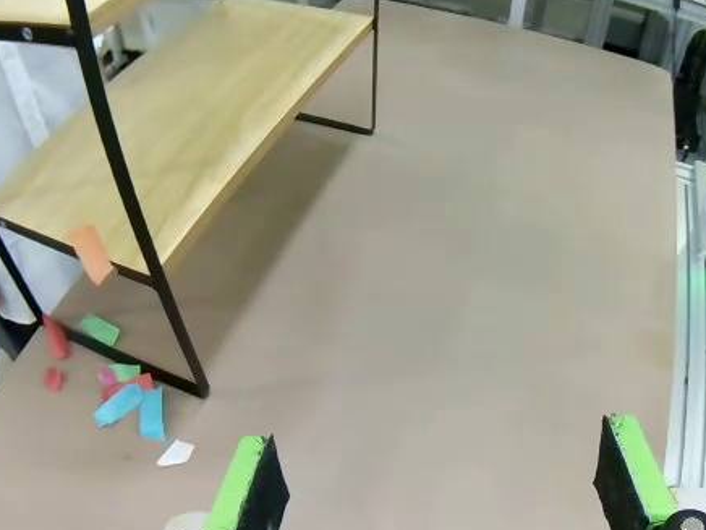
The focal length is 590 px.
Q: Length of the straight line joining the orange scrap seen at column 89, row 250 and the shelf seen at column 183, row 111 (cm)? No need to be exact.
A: Approx. 17 cm.
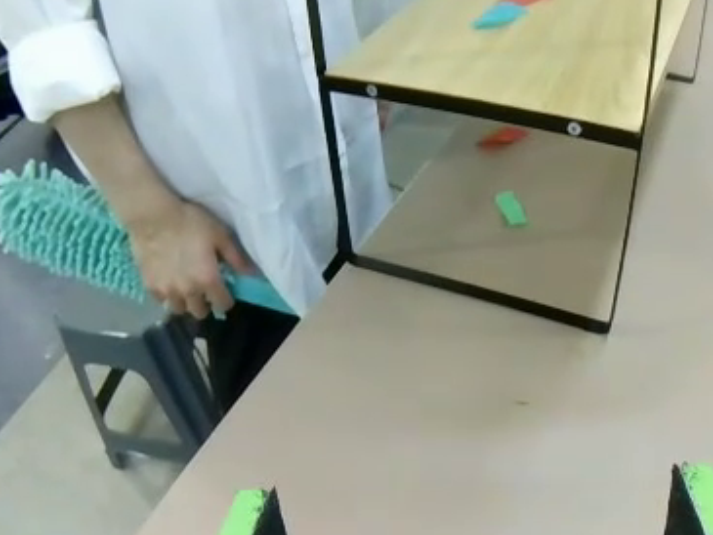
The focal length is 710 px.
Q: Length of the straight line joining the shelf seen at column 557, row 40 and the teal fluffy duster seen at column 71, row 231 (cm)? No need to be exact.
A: Approx. 52 cm.
